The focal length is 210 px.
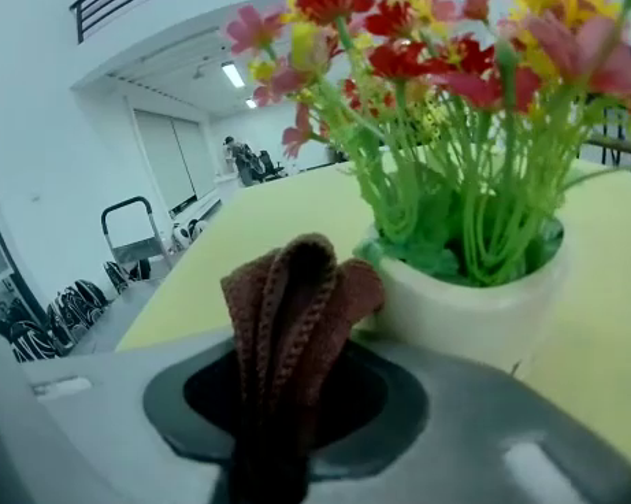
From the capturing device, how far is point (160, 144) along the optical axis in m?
2.967

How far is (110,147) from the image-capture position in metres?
1.655

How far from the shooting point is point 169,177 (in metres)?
3.235

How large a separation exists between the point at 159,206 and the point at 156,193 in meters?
0.213

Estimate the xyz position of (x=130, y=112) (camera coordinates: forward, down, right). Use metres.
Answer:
(1.952, -2.032, -2.786)

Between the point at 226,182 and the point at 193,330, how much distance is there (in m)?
4.623

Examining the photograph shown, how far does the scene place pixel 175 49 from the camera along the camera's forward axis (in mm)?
1539

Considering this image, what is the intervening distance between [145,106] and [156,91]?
46.3 centimetres

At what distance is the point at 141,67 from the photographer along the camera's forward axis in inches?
61.16

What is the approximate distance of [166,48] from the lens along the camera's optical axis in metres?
1.417

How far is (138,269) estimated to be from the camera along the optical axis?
60.68 inches

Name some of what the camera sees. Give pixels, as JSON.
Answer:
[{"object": "white flower pot", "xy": [479, 308]}]

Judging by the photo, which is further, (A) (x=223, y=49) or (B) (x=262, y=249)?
(A) (x=223, y=49)

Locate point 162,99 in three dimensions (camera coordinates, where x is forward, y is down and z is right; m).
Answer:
(2.685, -2.912, -2.959)

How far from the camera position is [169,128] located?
3.241 m

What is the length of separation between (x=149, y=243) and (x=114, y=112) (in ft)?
7.877
